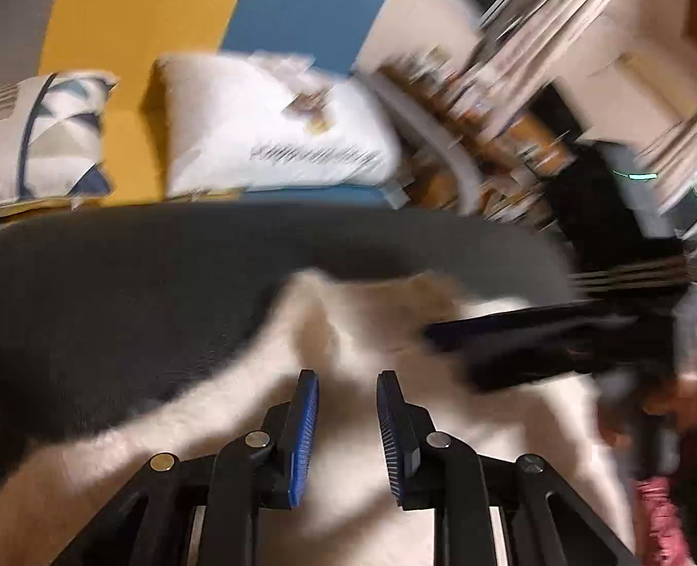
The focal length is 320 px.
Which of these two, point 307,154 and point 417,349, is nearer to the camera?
point 417,349

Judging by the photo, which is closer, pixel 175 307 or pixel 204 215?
pixel 175 307

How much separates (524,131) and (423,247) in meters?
2.296

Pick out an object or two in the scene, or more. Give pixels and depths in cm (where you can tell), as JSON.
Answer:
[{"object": "cluttered shelf", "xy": [482, 142]}, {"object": "dark grey sofa seat", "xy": [113, 291], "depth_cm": 11.7}, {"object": "cream knitted sweater", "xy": [354, 542]}]

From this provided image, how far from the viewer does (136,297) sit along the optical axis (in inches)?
4.83

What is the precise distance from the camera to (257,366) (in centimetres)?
13.1

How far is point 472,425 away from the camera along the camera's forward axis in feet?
0.534

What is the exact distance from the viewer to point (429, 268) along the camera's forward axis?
0.279 m

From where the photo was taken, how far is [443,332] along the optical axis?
0.580ft

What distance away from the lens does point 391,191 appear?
0.761 meters

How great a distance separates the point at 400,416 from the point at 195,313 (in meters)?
0.104

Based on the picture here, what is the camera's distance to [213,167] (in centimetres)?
43.2

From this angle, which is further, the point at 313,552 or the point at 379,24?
the point at 379,24

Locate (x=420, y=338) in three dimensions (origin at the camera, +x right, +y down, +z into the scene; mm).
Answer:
(43, 33, 183)

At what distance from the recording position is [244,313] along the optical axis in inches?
5.95

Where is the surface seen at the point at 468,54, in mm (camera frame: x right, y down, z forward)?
(590, -1134, 1176)

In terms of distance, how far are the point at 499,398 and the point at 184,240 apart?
0.214m

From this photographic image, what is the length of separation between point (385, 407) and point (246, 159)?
0.470 metres
